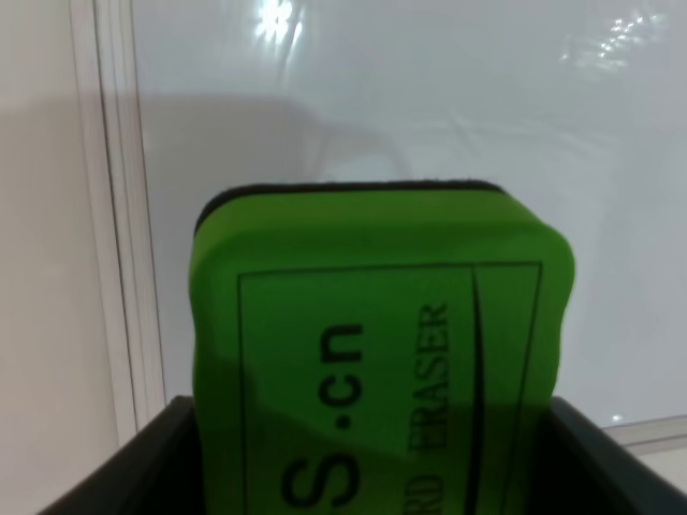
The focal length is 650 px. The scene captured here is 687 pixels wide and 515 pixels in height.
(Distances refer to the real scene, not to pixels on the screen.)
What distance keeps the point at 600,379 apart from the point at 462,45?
0.147 metres

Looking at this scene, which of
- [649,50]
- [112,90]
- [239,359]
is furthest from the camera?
[649,50]

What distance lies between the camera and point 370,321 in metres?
0.087

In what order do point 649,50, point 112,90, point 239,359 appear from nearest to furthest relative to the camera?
point 239,359 → point 112,90 → point 649,50

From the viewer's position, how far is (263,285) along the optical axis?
0.084 meters

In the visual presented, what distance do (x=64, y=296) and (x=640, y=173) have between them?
0.206 m

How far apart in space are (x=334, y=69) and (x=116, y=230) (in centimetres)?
8.5

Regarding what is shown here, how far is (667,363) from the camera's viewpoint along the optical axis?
0.276m

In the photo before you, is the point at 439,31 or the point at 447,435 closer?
the point at 447,435

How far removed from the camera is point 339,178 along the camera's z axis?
0.216 m

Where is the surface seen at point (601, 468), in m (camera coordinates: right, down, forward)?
(0.032, 0.026, 0.082)

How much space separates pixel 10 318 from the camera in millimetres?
207

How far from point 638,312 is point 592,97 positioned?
9.1 cm

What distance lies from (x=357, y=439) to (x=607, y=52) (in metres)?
0.185

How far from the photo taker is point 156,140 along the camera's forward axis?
0.198 m

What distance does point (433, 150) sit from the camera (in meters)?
0.220

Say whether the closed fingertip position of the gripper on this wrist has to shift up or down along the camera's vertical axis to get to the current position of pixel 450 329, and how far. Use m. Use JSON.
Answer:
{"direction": "up", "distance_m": 0.021}

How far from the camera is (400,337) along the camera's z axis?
8.8 centimetres

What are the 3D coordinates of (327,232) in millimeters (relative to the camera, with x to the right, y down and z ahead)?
(-3, -4, 85)

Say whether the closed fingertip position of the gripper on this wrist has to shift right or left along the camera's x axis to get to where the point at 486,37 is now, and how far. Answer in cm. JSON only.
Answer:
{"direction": "right", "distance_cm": 4.1}

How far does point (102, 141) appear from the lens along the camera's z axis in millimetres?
195

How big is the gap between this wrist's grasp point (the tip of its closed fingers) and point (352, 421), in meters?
0.034

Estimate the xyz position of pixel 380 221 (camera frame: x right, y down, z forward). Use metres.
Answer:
(0.004, -0.005, 0.088)

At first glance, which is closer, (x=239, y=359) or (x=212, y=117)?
(x=239, y=359)

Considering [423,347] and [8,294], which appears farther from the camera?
[8,294]

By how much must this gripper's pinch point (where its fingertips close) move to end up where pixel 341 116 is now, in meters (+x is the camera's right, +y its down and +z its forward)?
(-0.006, -0.077, 0.085)
